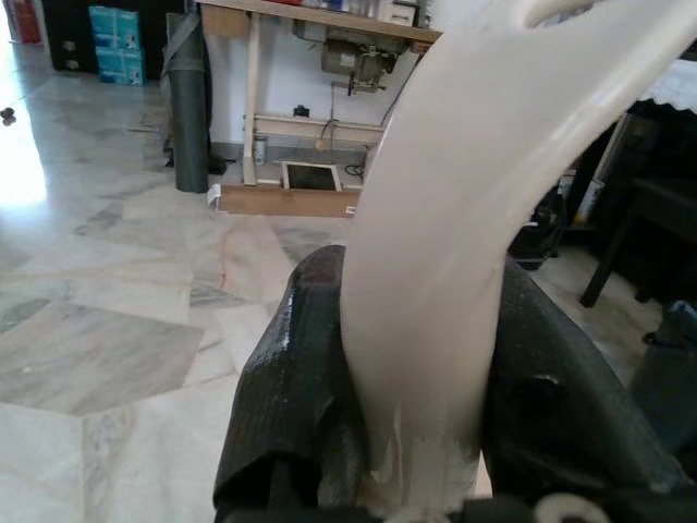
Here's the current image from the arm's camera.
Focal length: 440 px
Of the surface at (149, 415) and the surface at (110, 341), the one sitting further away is the surface at (110, 341).
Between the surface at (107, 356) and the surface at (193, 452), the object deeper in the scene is the surface at (107, 356).
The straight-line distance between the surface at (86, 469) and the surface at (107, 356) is 25.1 cm.
